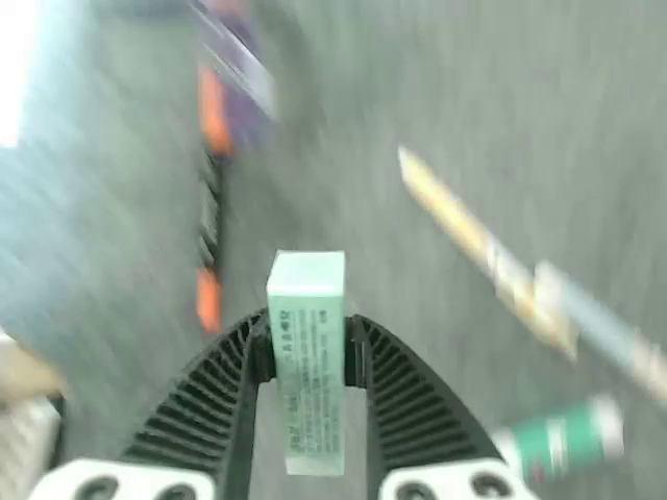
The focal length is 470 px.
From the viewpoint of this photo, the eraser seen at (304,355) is 11.8 cm away.
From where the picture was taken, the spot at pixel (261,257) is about 27.4 cm away.
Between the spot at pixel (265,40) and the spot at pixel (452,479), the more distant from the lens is the spot at pixel (265,40).
